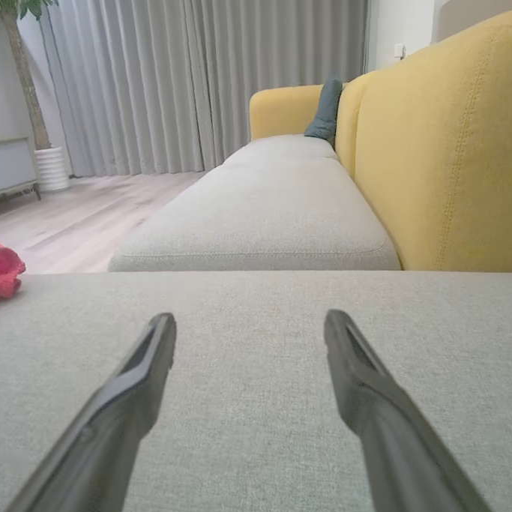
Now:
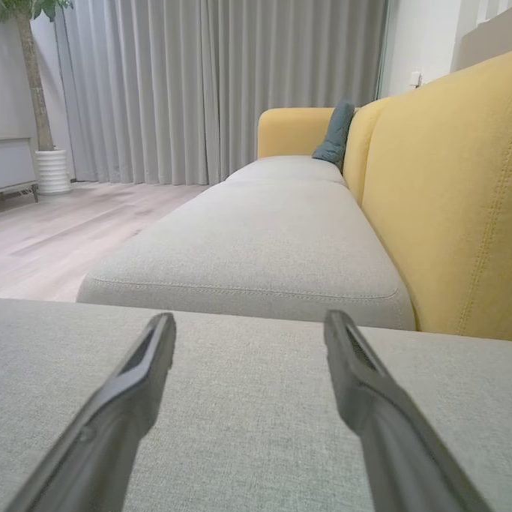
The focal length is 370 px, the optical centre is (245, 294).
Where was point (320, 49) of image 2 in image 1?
[305, 26]
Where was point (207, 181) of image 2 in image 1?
[202, 168]
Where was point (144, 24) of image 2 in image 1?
[128, 14]
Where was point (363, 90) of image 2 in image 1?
[350, 65]
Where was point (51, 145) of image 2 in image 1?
[47, 143]
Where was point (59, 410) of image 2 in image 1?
[132, 331]
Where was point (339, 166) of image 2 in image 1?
[330, 142]
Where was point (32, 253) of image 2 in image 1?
[45, 247]
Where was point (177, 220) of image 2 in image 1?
[185, 202]
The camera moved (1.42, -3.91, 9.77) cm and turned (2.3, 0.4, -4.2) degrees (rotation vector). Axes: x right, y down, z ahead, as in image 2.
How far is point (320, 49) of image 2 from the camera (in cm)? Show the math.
Same point in image 1: (305, 26)
Lens distortion: small
With the camera's turn undone = (305, 26) rotated by (-2.3, -0.4, 4.2) degrees = (319, 53)
Parallax in y = 53 - 49 = 4 px, too small to triangulate
Depth by eye ≈ 316.6 cm
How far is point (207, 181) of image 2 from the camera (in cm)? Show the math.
Same point in image 1: (202, 168)
Lens distortion: small
With the camera's turn undone = (202, 168) rotated by (-2.3, -0.4, 4.2) degrees = (209, 181)
Parallax in x = 209 - 207 = 2 px, too small to triangulate
Depth by eye ≈ 378.0 cm
